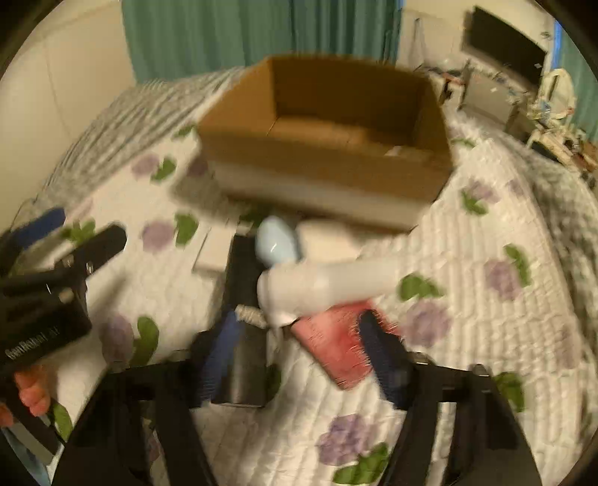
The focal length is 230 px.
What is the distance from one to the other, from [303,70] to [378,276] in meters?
0.281

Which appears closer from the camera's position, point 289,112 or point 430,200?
point 430,200

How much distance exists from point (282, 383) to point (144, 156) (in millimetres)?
315

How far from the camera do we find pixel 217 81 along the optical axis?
40.8 centimetres

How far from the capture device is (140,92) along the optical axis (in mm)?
341

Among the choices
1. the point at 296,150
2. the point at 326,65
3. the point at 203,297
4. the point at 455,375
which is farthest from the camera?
the point at 326,65

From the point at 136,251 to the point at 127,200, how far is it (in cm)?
7.1

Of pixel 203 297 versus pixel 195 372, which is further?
pixel 203 297

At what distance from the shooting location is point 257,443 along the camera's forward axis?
0.408 ft

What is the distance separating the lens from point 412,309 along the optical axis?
182 mm

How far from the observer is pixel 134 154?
23.3cm

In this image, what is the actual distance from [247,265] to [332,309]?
8.0 centimetres

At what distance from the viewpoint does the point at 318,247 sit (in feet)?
0.673

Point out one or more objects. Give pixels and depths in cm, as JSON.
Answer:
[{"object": "black box", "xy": [243, 276], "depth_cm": 18.6}, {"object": "white hair dryer", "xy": [329, 283], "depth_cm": 16.5}, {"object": "open cardboard box", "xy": [325, 164], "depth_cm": 16.5}, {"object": "red pouch", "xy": [336, 340], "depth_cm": 16.9}, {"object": "flat white box", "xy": [212, 250], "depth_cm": 20.6}]

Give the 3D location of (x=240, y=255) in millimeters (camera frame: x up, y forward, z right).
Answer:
(-4, 199, -51)

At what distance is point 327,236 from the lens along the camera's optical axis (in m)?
0.212

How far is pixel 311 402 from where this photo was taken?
0.482 ft

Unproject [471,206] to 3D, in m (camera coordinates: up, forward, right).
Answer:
(0.053, 0.216, 0.206)
